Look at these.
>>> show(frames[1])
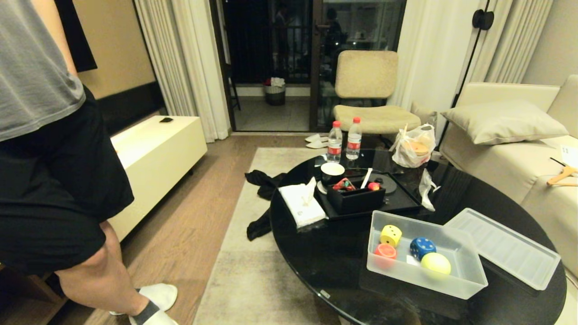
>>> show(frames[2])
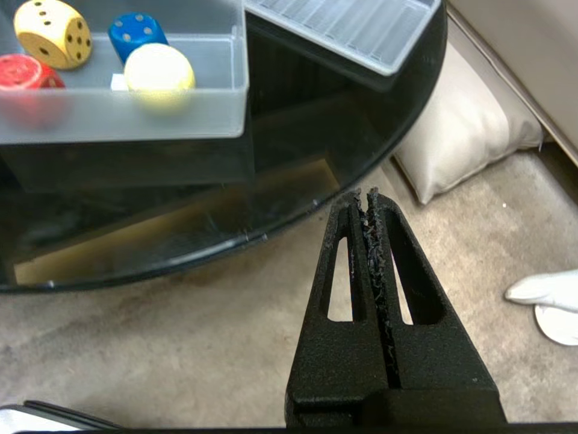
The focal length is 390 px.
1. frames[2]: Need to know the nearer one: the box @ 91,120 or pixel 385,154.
the box @ 91,120
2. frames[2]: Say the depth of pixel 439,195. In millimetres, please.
approx. 863 millimeters
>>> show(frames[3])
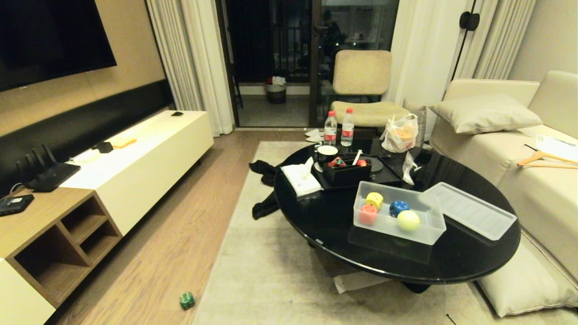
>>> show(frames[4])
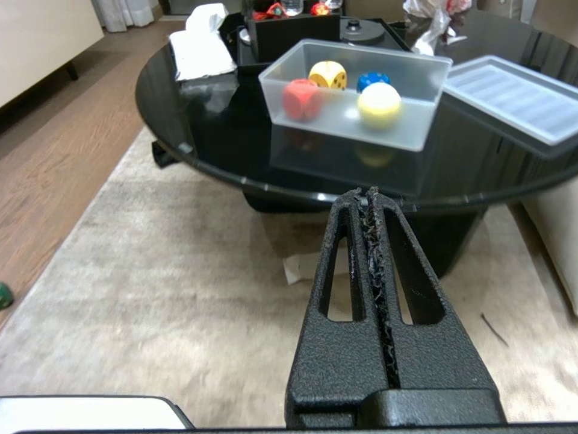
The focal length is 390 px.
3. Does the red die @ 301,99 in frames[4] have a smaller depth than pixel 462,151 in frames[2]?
yes
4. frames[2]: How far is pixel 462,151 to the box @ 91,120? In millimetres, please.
approx. 692 millimeters
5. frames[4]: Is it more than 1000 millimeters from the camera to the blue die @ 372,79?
no
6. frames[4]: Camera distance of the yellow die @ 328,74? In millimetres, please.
approx. 614 millimeters
